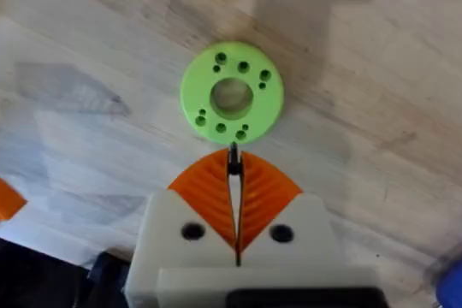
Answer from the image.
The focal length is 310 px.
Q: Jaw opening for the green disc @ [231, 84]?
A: 8.7 cm
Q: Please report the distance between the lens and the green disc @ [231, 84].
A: 28.0 cm
